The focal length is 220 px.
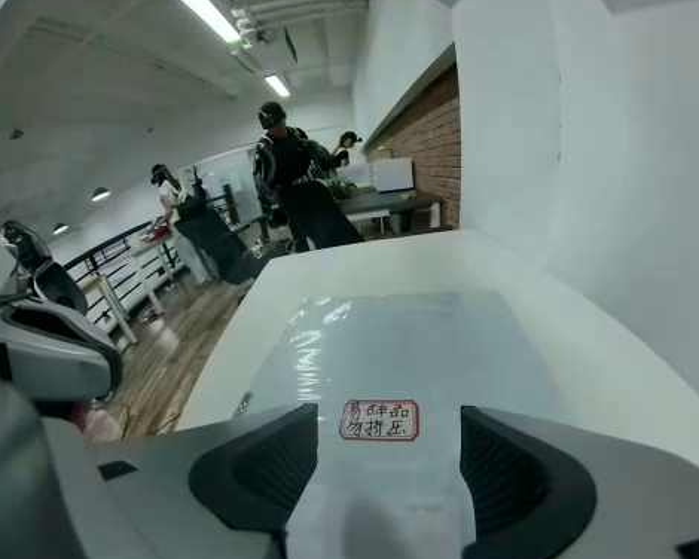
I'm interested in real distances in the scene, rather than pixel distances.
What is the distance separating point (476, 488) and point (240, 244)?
1.952 meters

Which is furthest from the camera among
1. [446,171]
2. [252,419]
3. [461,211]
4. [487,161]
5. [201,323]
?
[201,323]

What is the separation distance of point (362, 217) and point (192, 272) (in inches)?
109.38

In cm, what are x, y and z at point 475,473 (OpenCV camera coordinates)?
(4.5, 7.5, 5.9)

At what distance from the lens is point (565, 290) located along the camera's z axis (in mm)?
277

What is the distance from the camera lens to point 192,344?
1834mm

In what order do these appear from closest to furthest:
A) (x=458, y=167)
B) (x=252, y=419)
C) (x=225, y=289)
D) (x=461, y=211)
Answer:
(x=252, y=419) < (x=461, y=211) < (x=458, y=167) < (x=225, y=289)

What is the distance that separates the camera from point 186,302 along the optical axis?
264.2cm

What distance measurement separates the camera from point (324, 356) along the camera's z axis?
26.8 centimetres

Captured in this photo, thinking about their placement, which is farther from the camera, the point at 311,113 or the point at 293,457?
the point at 311,113

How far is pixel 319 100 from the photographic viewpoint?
4.478 m

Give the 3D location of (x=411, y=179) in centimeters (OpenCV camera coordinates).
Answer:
(49.7, -85.8, 177.2)

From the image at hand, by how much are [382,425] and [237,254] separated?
182.8 centimetres

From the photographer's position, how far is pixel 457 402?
0.566 feet

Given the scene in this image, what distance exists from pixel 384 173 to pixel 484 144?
4.555 ft

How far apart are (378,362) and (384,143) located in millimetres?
3104

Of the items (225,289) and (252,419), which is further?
(225,289)

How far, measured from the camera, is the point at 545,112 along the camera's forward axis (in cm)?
26.1

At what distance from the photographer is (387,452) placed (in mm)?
148

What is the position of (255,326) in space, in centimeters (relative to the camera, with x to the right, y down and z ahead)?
(-15.9, 7.6, 36.7)

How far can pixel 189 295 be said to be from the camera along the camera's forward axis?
2836mm

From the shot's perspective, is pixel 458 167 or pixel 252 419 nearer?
pixel 252 419

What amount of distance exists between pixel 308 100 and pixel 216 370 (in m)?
5.996
